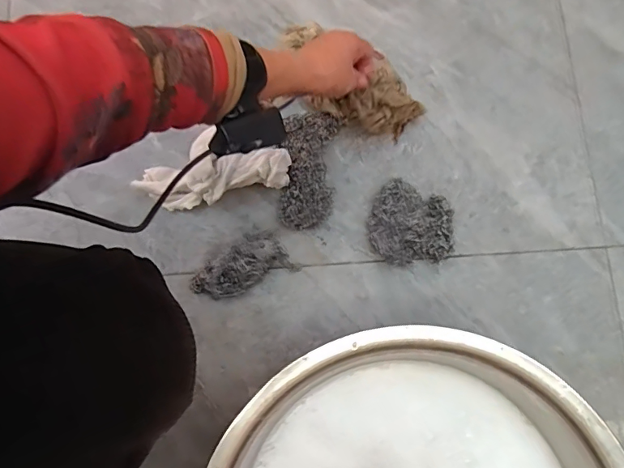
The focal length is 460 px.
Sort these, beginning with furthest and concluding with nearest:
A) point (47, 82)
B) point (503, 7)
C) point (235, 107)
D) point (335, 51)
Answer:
1. point (503, 7)
2. point (335, 51)
3. point (235, 107)
4. point (47, 82)

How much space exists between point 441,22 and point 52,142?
0.59 metres

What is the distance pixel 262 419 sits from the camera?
43.6 cm

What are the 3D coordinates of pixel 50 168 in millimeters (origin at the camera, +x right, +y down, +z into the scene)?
(-142, -36, 253)

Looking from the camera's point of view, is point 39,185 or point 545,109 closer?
point 39,185

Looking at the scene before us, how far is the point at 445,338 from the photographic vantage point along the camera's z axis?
1.464 feet

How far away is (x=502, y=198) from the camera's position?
0.62 metres

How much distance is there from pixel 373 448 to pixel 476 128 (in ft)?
1.42

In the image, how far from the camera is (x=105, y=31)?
295 millimetres

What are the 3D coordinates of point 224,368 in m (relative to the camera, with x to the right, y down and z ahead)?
(-0.110, 0.168, 0.579)

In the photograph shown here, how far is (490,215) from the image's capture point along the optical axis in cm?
61.3

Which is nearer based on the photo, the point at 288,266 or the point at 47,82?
the point at 47,82

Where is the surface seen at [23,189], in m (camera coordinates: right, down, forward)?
(-0.156, -0.024, 0.250)

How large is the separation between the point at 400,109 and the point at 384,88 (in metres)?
0.04

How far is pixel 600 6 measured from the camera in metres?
0.67

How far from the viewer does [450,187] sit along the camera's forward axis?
0.62 metres

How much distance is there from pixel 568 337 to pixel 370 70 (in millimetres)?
417

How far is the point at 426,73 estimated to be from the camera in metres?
0.65

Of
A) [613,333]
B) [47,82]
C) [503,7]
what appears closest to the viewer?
[47,82]

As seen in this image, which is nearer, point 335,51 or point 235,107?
point 235,107

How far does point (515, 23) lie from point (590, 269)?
359 millimetres

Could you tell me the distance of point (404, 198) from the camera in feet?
1.95

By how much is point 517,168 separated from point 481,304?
0.19 metres
